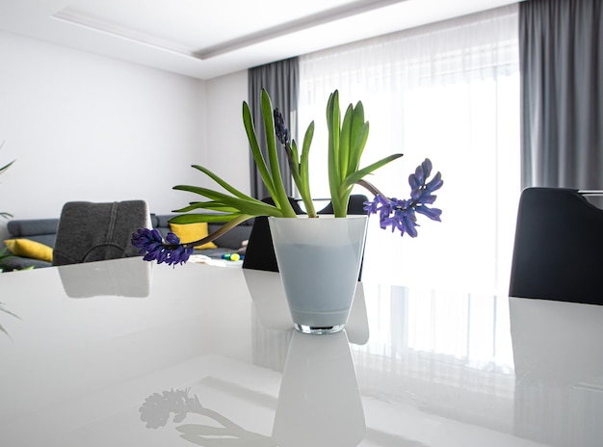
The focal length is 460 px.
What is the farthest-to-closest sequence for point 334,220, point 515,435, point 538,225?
point 538,225, point 334,220, point 515,435

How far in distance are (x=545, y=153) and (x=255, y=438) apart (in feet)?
13.4

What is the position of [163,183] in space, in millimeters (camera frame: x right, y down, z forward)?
(-1731, -501, 5777)

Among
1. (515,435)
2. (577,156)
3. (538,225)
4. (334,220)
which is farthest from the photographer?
(577,156)

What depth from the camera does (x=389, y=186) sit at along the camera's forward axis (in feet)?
15.4

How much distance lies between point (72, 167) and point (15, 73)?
1001 mm

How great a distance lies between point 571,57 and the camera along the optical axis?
12.2 feet

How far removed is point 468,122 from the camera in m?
4.20

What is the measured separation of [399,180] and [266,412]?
4450mm

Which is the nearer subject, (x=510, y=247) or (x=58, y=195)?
(x=510, y=247)

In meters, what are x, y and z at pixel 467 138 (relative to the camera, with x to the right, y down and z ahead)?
(1.52, -0.78, 4.21)

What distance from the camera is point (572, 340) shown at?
540mm

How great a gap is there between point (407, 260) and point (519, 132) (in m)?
1.53

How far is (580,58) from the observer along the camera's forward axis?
367 cm

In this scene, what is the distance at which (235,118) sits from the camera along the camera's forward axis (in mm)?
6035

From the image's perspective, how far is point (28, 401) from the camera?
372 mm

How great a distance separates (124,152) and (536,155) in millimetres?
4276

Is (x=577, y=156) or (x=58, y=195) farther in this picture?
(x=58, y=195)

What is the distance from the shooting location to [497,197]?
4.07 meters

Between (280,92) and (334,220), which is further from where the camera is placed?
(280,92)

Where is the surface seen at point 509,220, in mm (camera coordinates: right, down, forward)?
(1810, -29, 4023)

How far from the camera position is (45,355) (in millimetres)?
499

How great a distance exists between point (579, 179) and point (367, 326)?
3.72 metres
